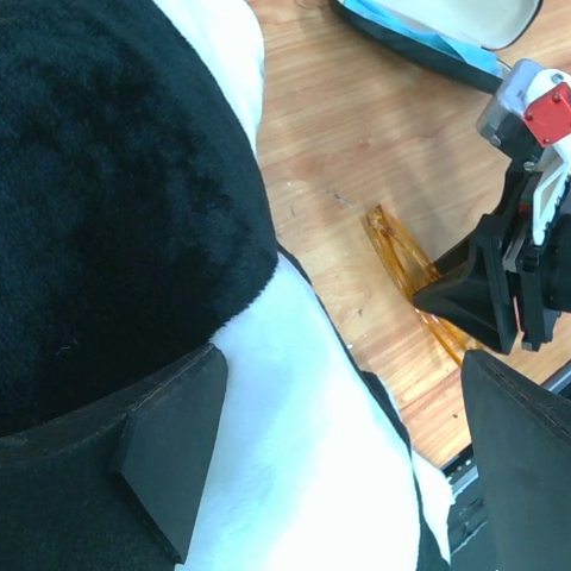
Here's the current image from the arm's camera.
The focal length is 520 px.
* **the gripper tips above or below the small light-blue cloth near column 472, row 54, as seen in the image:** below
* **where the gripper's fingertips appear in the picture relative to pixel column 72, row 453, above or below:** above
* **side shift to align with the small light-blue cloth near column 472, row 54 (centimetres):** right by 8.6
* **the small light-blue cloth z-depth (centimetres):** 35.8
